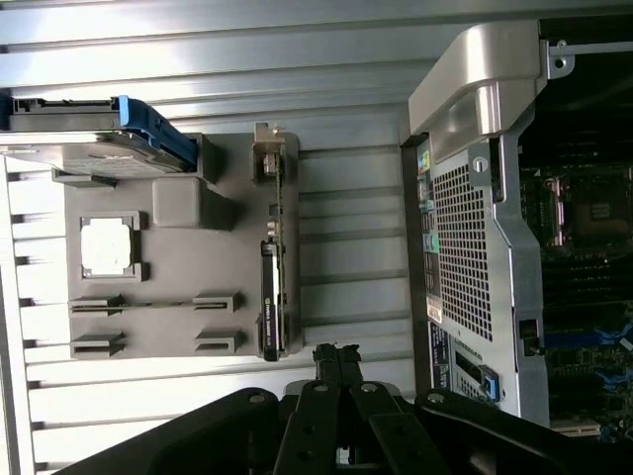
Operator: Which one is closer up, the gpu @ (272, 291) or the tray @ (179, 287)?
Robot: The gpu
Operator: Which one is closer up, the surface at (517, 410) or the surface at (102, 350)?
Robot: The surface at (517, 410)
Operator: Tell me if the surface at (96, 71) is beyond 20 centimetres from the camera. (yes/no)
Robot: Yes
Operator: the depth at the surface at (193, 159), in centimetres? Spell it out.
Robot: Thirty-two centimetres
